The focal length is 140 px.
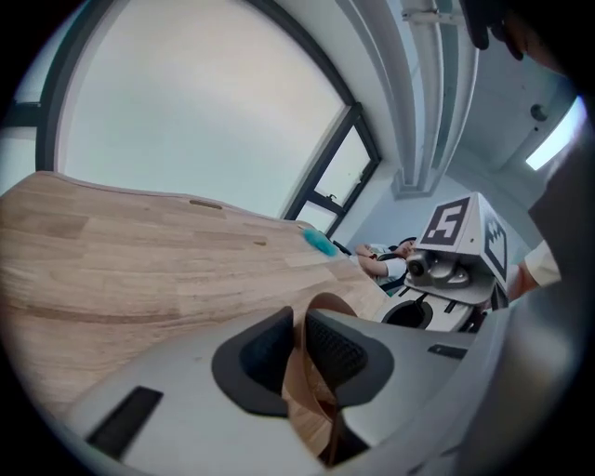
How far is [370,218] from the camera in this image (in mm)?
1754

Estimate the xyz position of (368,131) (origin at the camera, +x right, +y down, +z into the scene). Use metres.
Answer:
(0.697, -0.995, 1.082)

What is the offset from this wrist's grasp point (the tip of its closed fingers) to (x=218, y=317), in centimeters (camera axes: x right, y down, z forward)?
(-12.8, 7.4, 7.1)

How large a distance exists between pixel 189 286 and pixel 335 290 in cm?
38.8

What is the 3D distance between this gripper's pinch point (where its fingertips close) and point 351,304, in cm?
37.2

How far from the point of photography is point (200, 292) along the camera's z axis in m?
0.197

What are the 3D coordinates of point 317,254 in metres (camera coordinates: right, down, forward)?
(0.091, 0.083, 0.590)

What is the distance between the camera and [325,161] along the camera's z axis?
1.024 m

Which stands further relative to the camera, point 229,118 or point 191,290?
point 229,118

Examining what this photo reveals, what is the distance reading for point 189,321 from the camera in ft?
0.493

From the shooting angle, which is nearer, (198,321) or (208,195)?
(198,321)

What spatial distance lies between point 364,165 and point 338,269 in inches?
60.00

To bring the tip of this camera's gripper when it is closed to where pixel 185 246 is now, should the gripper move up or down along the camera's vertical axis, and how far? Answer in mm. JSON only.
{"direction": "up", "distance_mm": 28}

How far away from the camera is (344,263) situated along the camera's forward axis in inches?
26.19

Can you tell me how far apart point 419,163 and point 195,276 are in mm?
2310

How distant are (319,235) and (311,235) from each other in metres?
0.040

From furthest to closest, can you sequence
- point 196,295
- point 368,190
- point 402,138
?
point 368,190 > point 402,138 > point 196,295

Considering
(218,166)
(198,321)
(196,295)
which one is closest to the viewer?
(198,321)

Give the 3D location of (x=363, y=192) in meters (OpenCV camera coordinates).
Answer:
(0.862, -0.540, 1.670)

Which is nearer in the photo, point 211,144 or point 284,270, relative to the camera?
point 284,270

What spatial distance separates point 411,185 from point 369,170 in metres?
1.169

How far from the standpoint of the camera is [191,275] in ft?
0.691

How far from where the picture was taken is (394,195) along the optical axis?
6.906ft

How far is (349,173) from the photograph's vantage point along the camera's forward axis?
1.416 m

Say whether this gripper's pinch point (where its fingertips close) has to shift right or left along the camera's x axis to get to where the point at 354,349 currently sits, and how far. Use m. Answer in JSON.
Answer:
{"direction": "right", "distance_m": 0.019}

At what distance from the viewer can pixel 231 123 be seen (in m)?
0.573

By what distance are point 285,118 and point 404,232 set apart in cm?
242.9
